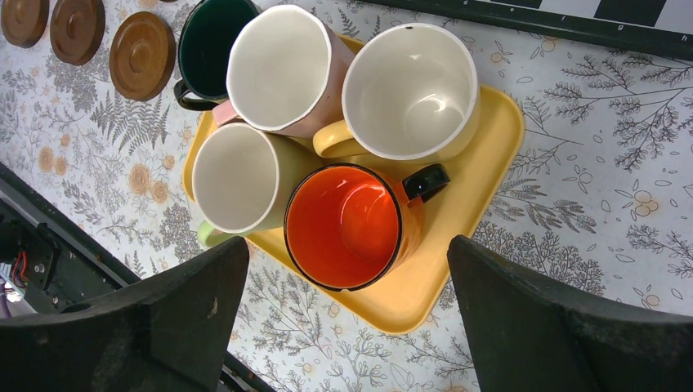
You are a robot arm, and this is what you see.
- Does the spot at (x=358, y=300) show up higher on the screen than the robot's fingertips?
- No
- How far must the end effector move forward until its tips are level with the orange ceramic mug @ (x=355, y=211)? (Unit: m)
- 0.115 metres
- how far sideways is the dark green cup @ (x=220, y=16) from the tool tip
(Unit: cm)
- Left: 11.1 centimetres
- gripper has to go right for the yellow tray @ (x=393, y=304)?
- Yes
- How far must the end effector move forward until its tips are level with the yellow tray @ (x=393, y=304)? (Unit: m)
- 0.048 metres
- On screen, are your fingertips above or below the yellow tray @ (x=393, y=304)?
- Above
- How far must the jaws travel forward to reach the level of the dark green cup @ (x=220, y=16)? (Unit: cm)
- 23.2 centimetres
